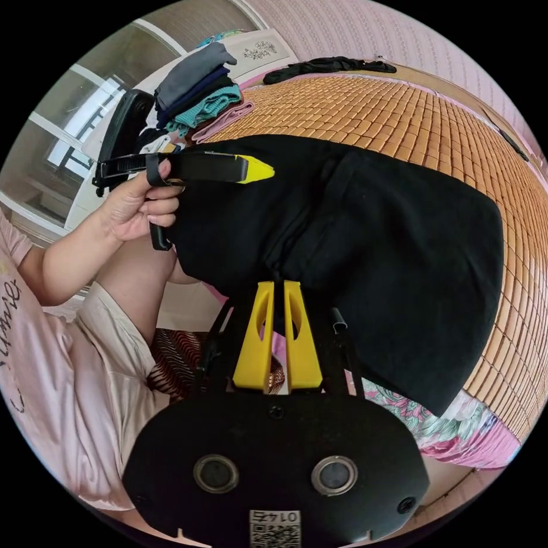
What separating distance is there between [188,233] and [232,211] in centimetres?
8.7

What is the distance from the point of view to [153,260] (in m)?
0.351

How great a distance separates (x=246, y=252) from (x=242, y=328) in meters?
0.120

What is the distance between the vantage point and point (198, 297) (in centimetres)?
98.5

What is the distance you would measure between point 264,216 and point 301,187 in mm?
58

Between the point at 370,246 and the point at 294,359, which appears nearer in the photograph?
the point at 294,359

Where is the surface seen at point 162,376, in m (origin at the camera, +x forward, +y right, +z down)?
(0.254, -0.232, 0.207)

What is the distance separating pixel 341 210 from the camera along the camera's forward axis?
16.0cm

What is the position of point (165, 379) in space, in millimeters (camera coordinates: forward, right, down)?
(251, -224, 211)

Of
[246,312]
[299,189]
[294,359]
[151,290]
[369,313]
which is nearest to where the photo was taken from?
[294,359]

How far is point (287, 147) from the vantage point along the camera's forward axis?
0.706ft

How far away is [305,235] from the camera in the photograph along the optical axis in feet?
0.524

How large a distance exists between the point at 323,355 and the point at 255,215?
171 millimetres

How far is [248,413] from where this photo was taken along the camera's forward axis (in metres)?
0.041

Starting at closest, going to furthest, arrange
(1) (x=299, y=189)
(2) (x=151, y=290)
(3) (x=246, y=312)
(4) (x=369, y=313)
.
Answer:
(3) (x=246, y=312) → (4) (x=369, y=313) → (1) (x=299, y=189) → (2) (x=151, y=290)

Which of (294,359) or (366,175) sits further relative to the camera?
(366,175)

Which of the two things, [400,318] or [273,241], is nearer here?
[400,318]

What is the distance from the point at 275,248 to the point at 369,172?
0.147 meters

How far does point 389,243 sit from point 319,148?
0.573 feet

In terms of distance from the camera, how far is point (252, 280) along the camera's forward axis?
18.6cm

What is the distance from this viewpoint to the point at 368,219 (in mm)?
148

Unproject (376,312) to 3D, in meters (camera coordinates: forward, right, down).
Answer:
(0.129, 0.093, 0.033)

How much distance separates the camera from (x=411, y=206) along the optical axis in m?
0.129
